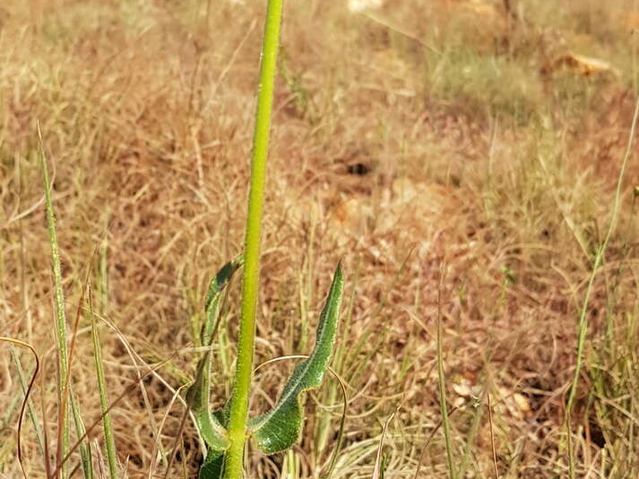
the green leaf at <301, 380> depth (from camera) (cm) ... 49
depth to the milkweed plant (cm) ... 48
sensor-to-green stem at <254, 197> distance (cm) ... 46
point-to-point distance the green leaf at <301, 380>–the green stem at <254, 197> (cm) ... 9
